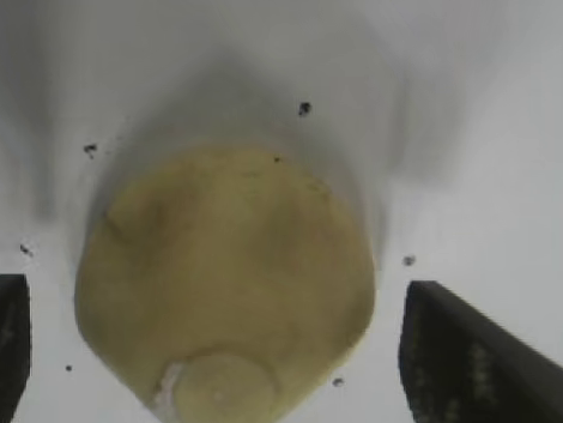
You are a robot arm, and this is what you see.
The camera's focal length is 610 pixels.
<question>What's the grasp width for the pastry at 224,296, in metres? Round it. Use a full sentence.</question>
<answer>The span of the pastry at 224,296 from edge to edge is 0.06m.</answer>
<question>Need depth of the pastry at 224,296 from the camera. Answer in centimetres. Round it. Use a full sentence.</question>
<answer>Relative to the camera, the pastry at 224,296 sits at a depth of 11cm.</answer>
